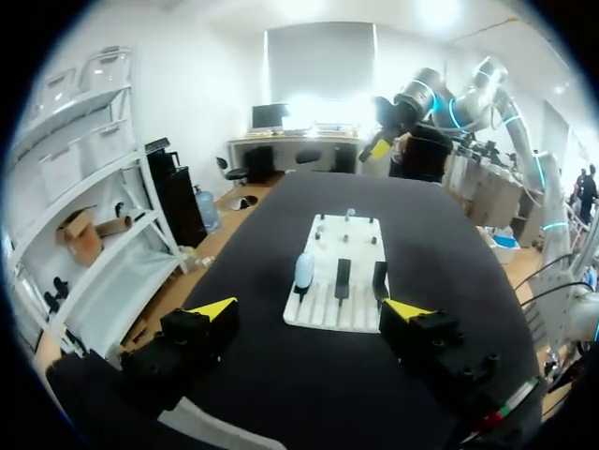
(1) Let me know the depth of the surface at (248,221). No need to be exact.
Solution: About 0.5 meters.
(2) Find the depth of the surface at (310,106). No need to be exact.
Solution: About 2.1 meters.
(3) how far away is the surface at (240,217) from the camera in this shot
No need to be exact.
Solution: About 2.0 meters.
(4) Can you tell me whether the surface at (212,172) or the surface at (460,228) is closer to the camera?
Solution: The surface at (460,228).
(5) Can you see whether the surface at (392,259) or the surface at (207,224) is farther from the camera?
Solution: The surface at (207,224).
